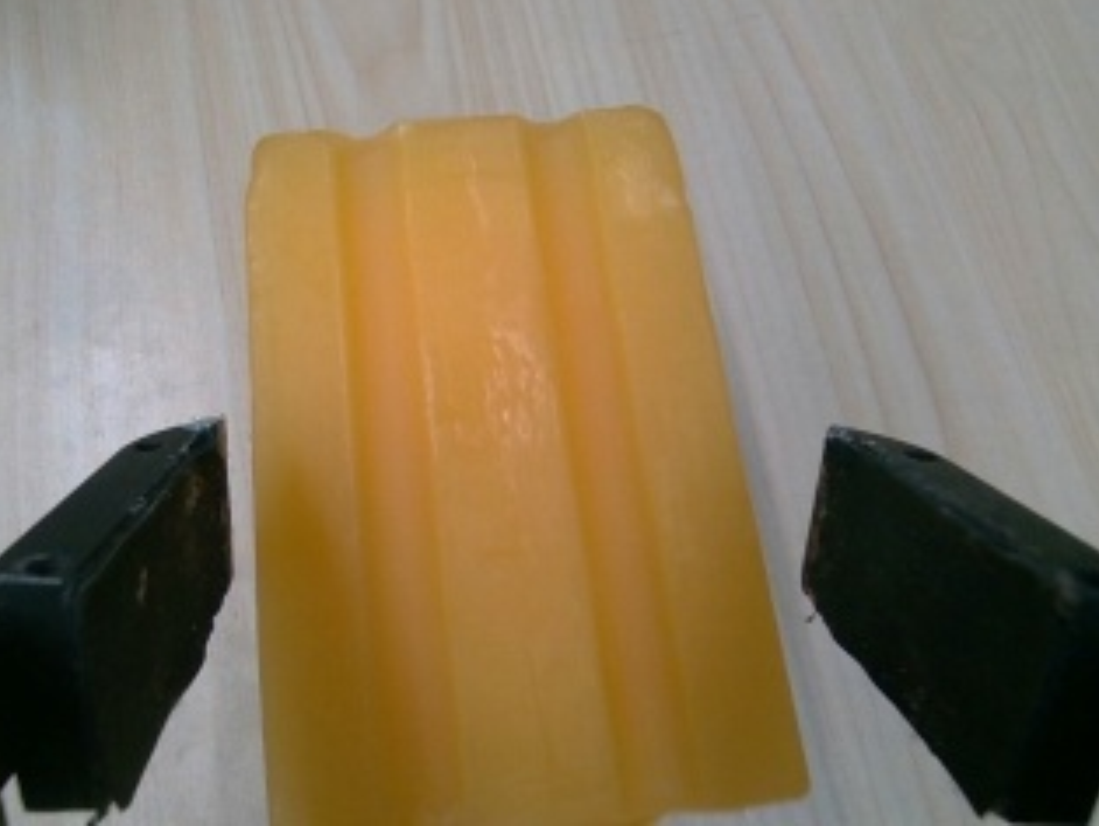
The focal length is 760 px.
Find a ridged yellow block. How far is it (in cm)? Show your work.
Pixel: (523, 663)
Edge pixels: (256, 490), (738, 458)
Apparent size = √((738 − 256)² + (490 − 458)²) = 483 px
Real size ≈ 7.1 cm
Depth = focal length × real size ÷ apparent size = 760 × 7.1 ÷ 483 = 11.2 cm
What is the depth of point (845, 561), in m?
0.090
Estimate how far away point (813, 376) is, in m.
0.207
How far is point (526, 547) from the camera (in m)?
0.107
